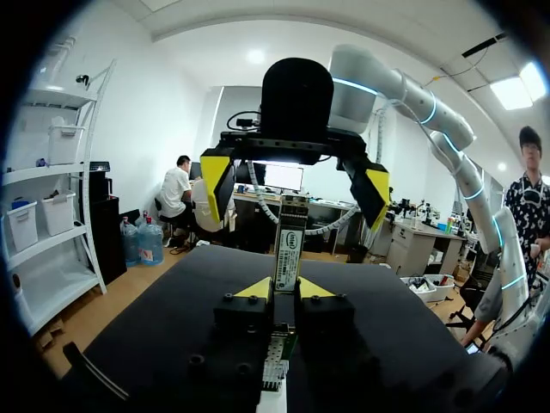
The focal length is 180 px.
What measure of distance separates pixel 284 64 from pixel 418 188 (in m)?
3.50

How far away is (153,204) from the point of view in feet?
6.80

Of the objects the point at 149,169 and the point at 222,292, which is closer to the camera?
the point at 222,292

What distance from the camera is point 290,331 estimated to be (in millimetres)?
115

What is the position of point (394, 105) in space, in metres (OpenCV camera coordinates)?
(0.213, -0.201, 0.254)

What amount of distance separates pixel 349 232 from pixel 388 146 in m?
1.66

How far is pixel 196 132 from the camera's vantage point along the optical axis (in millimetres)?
2797

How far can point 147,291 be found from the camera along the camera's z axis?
0.900 feet

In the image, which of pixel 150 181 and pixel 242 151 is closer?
pixel 242 151

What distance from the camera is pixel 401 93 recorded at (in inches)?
8.91

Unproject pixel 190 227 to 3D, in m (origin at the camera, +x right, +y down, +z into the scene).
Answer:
(-1.209, 0.220, 2.126)

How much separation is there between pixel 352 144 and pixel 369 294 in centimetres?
40.7

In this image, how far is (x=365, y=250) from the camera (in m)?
2.20

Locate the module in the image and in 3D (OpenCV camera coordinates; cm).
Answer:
[288, 245], at (0.3, 1.9, 9.7)

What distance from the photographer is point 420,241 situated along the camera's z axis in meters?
1.45

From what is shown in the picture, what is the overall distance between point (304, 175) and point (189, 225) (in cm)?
185.1

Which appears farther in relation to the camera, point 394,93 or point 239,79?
point 239,79

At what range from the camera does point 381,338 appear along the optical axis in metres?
0.24
